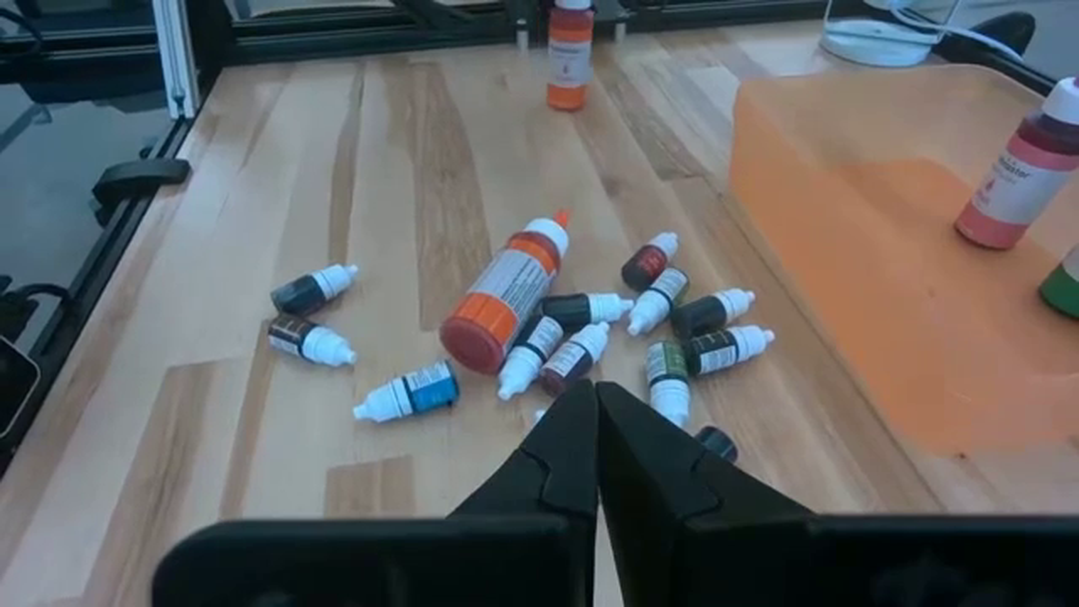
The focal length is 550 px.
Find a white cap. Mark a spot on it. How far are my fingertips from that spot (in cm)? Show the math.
Where the fingertips would meet: at (593, 399), depth: about 10.9 cm
White cap: at (327, 348), depth: about 27.3 cm
Ahead = object depth - fingertip depth = 27.3 - 10.9 = 16.4 cm
Right of the fingertips: about -11.7 cm
Down from the fingertips: about 0.3 cm
Distance = sqrt(ahead^2 + right^2 + down^2) = sqrt(16.4^2 + (-11.7)^2 + 0.3^2) = 20.1 cm
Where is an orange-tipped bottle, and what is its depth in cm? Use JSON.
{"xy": [477, 334], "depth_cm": 26.0}
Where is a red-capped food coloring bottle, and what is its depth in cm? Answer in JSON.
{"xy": [1024, 179], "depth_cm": 30.9}
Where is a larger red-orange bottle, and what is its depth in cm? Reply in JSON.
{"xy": [570, 32], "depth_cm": 43.8}
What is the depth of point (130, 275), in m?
0.334
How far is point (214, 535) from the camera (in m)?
0.035
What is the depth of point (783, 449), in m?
0.248
